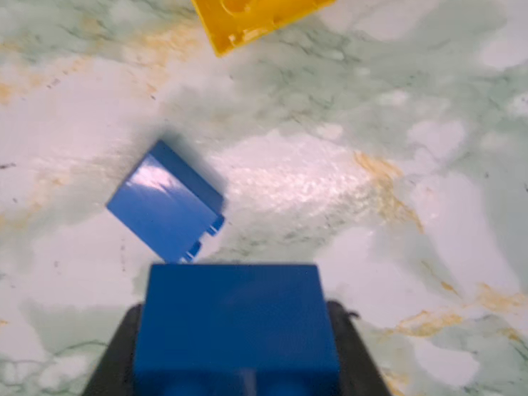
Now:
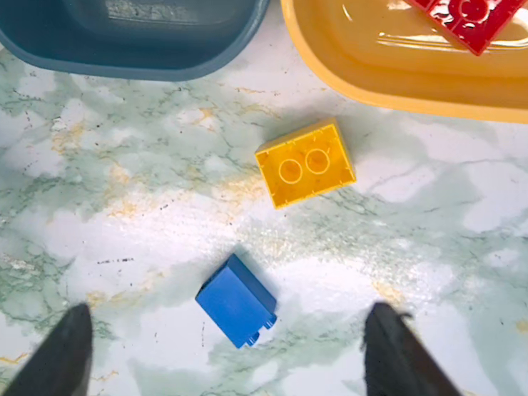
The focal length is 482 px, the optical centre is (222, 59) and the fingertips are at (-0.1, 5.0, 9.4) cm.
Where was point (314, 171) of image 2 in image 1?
out of view
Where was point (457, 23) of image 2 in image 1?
out of view
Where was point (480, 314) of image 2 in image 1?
[499, 181]
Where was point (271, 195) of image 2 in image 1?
[211, 40]
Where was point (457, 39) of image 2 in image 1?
out of view
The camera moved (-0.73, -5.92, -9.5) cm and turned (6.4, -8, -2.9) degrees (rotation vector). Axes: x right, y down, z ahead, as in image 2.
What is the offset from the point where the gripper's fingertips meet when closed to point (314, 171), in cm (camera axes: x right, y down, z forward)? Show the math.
Same point in image 1: out of view, so can't triangulate
Estimated depth ~ 26.3 cm
Right of the camera ~ 5.0 cm
Down from the camera ~ 5.7 cm
Offset = (right, down, depth) - fingertips = (5.0, 5.7, 26.3) - (-0.1, 5.0, 9.4) = (5.1, 0.7, 16.9) cm
Between the fingers? no
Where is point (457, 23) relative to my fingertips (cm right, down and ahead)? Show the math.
Same point in image 1: out of view, so can't triangulate
Estimated depth ~ 23.6 cm
Right of the camera ~ 11.4 cm
Down from the camera ~ -1.6 cm
Offset = (right, down, depth) - fingertips = (11.4, -1.6, 23.6) - (-0.1, 5.0, 9.4) = (11.5, -6.6, 14.2) cm
Between the fingers? no
